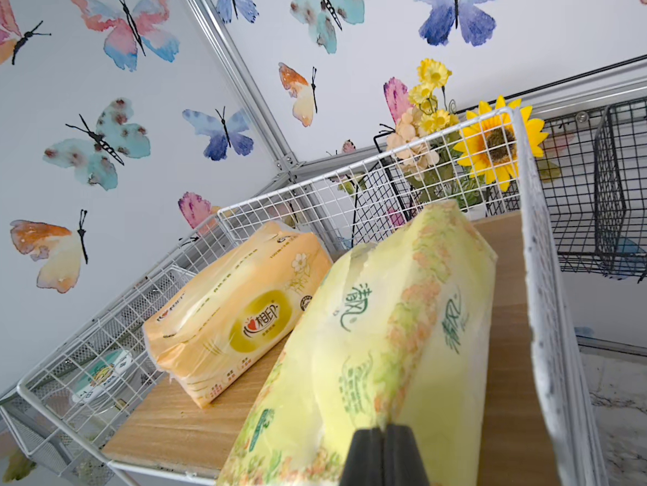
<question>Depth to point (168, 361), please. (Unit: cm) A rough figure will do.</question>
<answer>It's 24 cm away.</answer>
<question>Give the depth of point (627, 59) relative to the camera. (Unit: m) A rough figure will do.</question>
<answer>Estimated at 0.34 m.</answer>
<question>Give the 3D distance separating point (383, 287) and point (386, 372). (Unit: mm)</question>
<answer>I get 36 mm.</answer>
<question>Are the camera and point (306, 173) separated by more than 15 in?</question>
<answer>yes</answer>
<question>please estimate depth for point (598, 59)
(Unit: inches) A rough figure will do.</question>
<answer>Close to 15 in.</answer>
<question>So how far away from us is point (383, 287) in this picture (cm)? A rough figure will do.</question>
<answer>Close to 13 cm.</answer>
